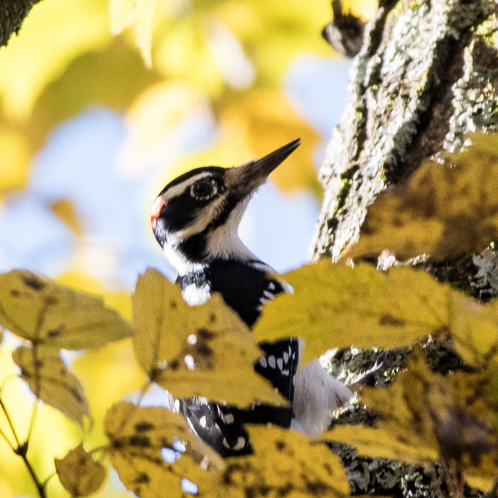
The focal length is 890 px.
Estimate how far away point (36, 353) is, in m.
0.384
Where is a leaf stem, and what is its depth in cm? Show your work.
Location: (32, 422)
Endpoints: (26, 448), (37, 398)
Size in the image = sqrt((37 - 26)**2 + (448 - 398)**2) = 51 px
Actual size ~ 2.2 cm
Depth = focal length * actual size / size in the image = 890 * 2.2 / 51 = 38.4 cm
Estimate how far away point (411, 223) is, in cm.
40.0
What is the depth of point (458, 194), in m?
0.394
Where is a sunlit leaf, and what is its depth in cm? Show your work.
Location: (355, 307)
Endpoints: (263, 313), (458, 298)
Size in the image = sqrt((458 - 263)**2 + (313 - 298)**2) = 196 px
Actual size ~ 8.2 cm
Depth = focal length * actual size / size in the image = 890 * 8.2 / 196 = 37.2 cm
